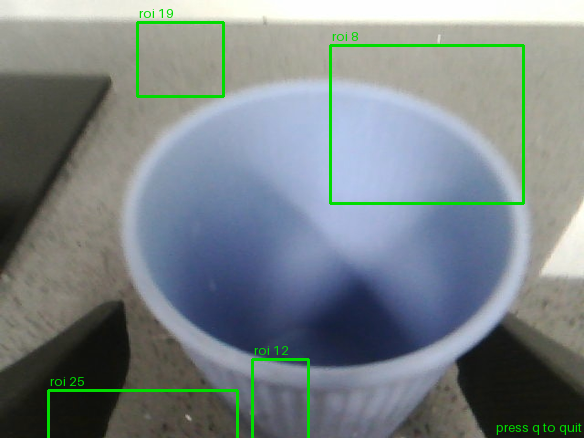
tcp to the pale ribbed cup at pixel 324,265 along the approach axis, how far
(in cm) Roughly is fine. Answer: 4 centimeters
